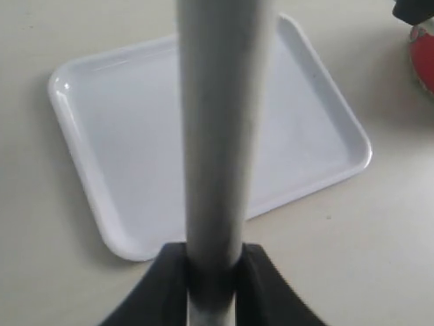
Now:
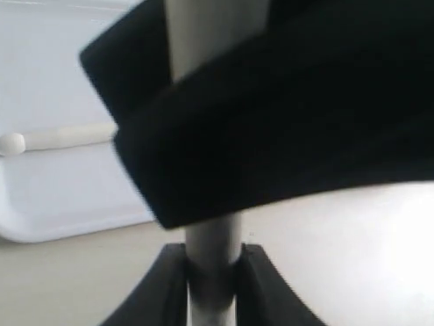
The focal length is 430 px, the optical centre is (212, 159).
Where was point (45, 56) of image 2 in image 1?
[122, 106]
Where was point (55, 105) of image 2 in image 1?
[139, 144]
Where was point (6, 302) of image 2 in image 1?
hidden
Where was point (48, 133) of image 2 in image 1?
[138, 169]
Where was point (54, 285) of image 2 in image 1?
hidden
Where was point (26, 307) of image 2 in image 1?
hidden
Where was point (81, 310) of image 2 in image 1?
hidden
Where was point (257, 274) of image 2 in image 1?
on the gripper
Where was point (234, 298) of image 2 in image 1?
on the gripper
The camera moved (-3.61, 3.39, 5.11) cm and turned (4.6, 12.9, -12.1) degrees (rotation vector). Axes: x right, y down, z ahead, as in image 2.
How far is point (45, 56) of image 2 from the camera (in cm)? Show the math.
In image 1: (122, 106)
Lens distortion: small
Without the rotation = (122, 106) rotated by (-4.6, -12.9, 12.1) degrees = (27, 109)
Parallax in y = 109 − 56 = 53 px
Pixels from centre = 109 − 159 = -50 px
Depth = (focal length × move down − pixels from centre × move ahead) / parallax = (430 × 3.39 − (-50) × 5.11) / 53 = (1457.7 − (-255.5)) / 53 = 1713.2 / 53 = 32.3 cm
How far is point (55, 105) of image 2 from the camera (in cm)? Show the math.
In image 1: (139, 144)
Lens distortion: small
Without the rotation = (139, 144) rotated by (-4.6, -12.9, 12.1) degrees = (36, 152)
Parallax in y = 152 − 105 = 47 px
Pixels from centre = 152 − 159 = -7 px
Depth = (focal length × move down − pixels from centre × move ahead) / parallax = (430 × 3.39 − (-7) × 5.11) / 47 = (1457.7 − (-35.77)) / 47 = 1493.47 / 47 = 31.8 cm
